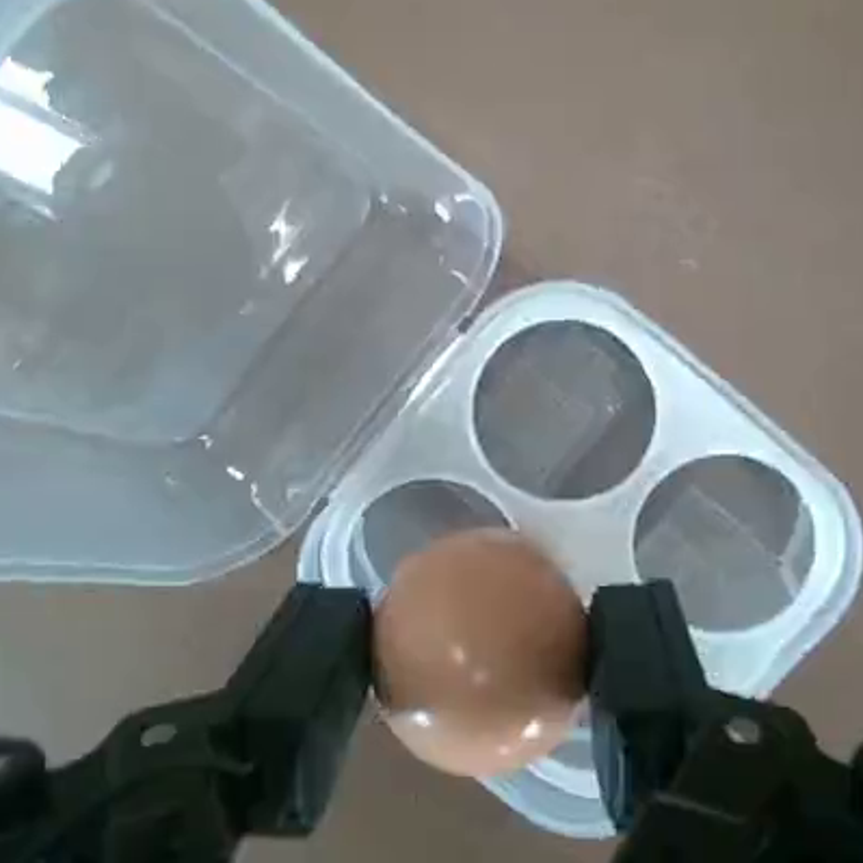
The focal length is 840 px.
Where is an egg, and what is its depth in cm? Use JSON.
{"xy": [479, 636], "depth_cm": 12.6}
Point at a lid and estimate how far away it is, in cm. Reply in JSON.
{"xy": [152, 267], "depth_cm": 15.4}
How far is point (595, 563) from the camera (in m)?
0.189
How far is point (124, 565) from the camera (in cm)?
15.7
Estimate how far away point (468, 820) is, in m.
0.226
